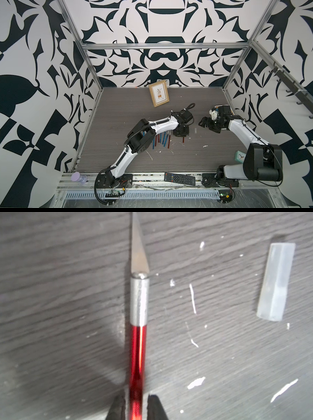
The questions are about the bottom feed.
Estimate the sideways and vertical offset of the red knife near (136, 352) from the gripper's line of sight.
0.2 cm right, then 3.4 cm up

